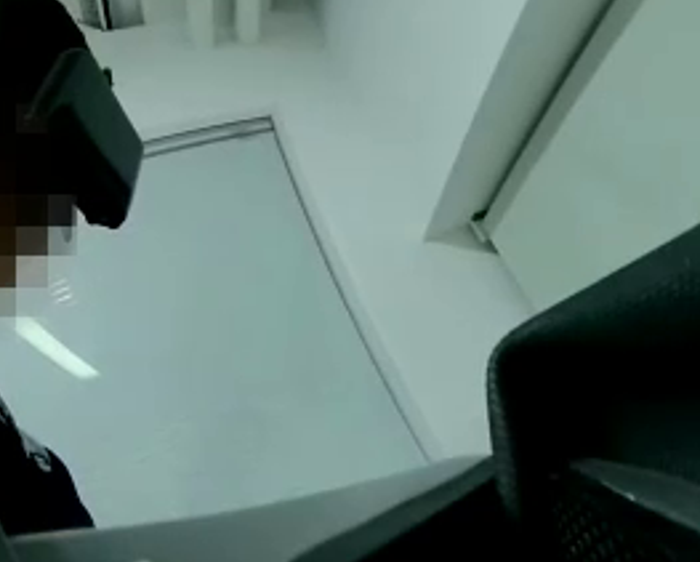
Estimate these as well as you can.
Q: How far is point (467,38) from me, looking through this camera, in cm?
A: Roughly 60.9cm.
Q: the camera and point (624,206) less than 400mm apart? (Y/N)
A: N
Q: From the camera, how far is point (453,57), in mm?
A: Somewhere near 658mm.
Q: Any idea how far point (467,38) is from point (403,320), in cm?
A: The distance is about 68.8cm.
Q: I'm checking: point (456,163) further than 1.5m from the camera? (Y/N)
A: N
